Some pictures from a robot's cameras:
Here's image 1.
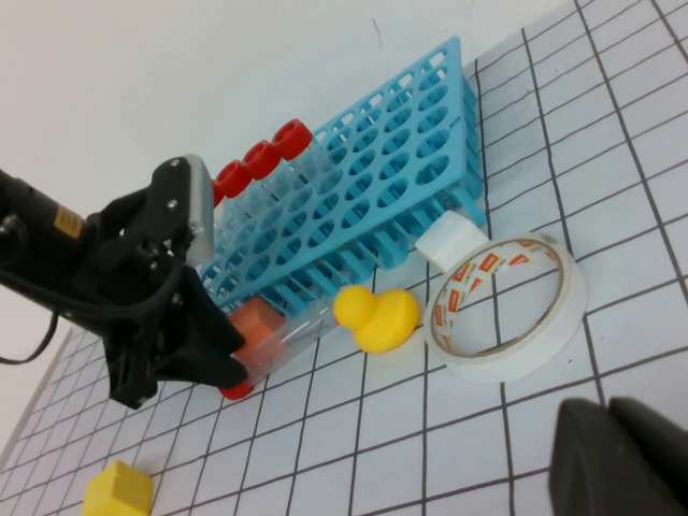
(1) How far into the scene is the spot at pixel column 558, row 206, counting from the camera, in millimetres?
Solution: 369 mm
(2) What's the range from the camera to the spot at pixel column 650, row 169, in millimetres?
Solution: 343 mm
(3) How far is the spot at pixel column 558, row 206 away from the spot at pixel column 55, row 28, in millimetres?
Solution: 484 mm
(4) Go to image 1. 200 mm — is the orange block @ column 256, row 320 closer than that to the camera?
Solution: nope
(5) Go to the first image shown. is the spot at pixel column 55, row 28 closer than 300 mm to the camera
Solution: nope
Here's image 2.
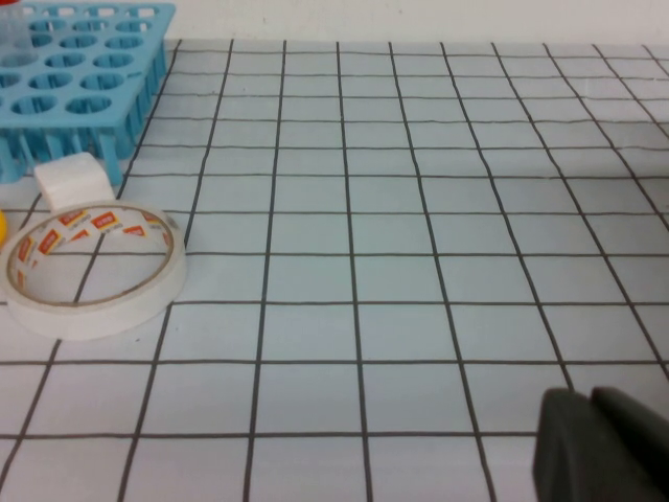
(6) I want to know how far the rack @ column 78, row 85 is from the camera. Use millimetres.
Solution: 364 mm
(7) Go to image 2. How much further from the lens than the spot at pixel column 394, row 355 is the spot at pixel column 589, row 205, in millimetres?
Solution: 91 mm
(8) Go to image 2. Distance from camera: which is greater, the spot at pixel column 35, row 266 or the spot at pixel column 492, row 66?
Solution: the spot at pixel column 492, row 66
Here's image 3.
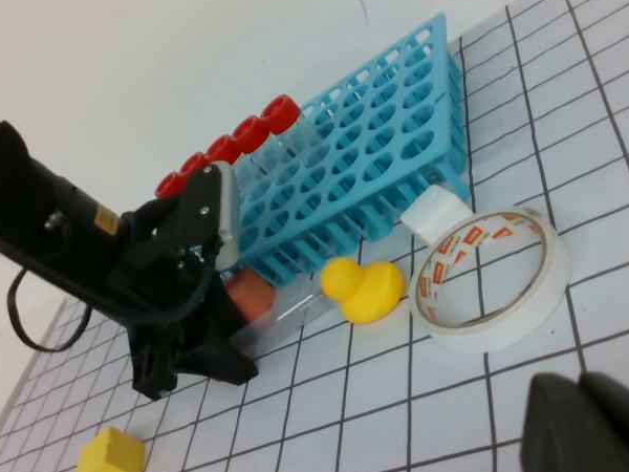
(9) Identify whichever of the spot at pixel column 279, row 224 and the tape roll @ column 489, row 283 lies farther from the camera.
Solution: the spot at pixel column 279, row 224
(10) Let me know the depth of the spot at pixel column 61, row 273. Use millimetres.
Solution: 344 mm
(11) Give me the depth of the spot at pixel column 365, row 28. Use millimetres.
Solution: 571 mm
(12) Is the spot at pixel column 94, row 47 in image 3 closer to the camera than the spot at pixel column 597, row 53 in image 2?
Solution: nope
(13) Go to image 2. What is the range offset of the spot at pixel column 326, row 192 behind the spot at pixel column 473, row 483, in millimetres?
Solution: 137 mm
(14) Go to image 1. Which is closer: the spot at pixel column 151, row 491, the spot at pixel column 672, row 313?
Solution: the spot at pixel column 672, row 313
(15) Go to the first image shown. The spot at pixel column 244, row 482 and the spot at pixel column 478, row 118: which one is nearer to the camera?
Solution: the spot at pixel column 244, row 482
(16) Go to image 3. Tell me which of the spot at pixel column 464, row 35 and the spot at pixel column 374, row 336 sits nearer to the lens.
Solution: the spot at pixel column 374, row 336
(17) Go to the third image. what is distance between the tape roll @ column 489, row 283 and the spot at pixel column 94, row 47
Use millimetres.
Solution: 470 mm
